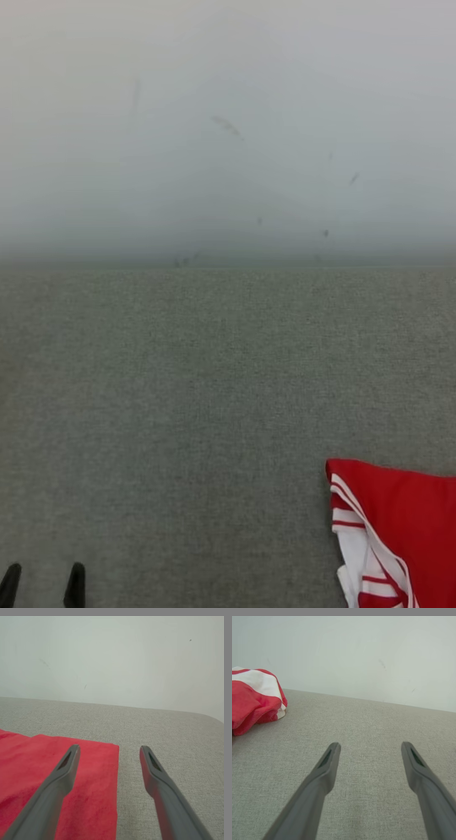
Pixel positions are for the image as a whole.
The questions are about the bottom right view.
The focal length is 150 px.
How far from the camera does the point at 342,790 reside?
0.608 ft

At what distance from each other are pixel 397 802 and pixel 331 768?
13.4cm

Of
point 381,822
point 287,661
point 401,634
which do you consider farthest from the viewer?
point 287,661

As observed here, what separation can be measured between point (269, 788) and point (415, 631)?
0.64 m

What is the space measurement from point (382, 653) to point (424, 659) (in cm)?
17.6

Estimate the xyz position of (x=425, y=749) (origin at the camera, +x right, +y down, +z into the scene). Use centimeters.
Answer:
(14.3, 3.8, 25.6)

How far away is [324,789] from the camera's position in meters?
0.08

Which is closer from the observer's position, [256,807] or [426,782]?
[426,782]

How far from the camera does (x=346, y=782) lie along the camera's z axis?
0.636 ft

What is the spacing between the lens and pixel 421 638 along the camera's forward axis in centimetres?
52.8

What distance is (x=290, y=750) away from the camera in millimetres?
232

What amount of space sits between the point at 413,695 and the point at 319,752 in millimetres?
566

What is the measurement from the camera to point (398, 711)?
1.238 feet

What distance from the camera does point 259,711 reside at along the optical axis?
0.24 m

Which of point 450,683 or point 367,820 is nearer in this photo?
point 367,820

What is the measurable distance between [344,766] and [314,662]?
1.639 feet

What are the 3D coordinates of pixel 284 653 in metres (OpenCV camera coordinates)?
(-0.219, -0.275, 0.586)

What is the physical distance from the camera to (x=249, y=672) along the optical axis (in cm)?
25.3

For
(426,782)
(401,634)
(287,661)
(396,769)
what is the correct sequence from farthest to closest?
(287,661), (401,634), (396,769), (426,782)

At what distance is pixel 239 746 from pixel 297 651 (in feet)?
1.52

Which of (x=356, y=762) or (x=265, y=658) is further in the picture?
(x=265, y=658)

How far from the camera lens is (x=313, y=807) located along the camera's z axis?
67 millimetres

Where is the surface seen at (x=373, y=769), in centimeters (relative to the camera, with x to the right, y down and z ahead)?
(4.0, 5.8, 21.2)
